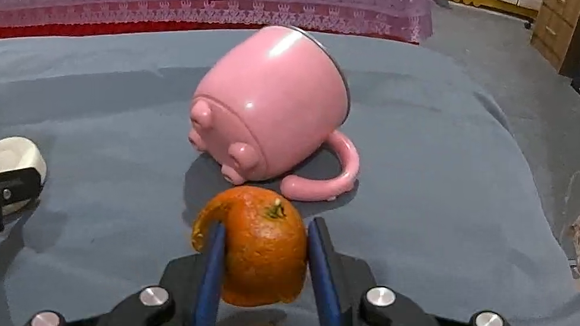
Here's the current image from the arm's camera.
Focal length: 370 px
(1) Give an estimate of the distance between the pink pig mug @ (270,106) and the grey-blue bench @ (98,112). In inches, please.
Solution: The distance is about 5.9 in.
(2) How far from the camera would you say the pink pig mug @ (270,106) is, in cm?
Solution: Looks like 18.1 cm.
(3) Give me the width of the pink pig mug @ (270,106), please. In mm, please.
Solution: Roughly 90 mm.
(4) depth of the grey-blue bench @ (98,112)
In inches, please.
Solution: Approximately 10.2 in.
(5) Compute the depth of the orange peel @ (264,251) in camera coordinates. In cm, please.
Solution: Maybe 11.0 cm.
